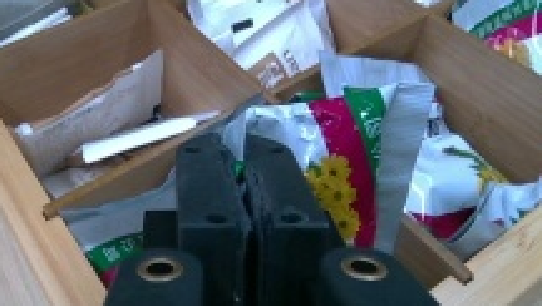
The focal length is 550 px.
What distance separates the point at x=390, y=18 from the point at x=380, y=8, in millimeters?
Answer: 6 millimeters
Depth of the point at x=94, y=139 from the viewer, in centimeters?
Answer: 20.0 centimeters
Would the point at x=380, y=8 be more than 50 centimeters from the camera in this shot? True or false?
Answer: false
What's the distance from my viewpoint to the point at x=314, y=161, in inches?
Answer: 4.5 inches
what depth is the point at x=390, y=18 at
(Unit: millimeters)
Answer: 205 millimeters
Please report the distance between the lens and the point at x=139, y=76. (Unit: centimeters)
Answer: 19.6 centimeters
